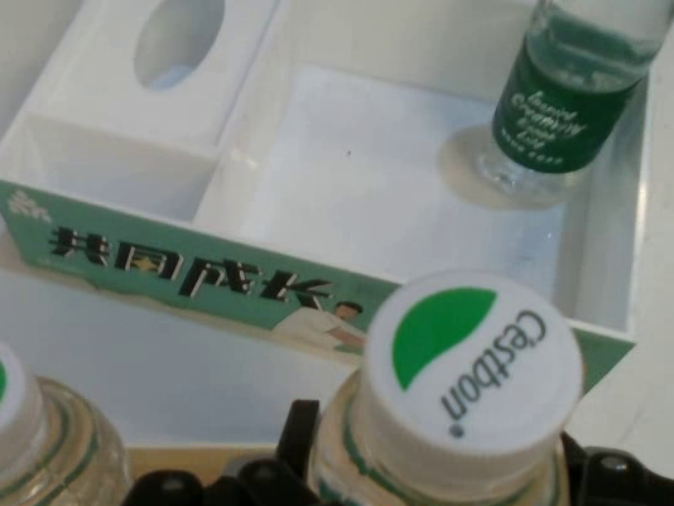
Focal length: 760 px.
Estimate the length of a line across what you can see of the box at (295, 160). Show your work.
True size: about 30.0 cm
Edges: (11, 125), (643, 205)
Size in the image = sqrt((643 - 11)^2 + (205 - 125)^2) = 637 px
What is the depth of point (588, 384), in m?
0.356
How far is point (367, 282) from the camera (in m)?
0.339
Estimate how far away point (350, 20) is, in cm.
46.4
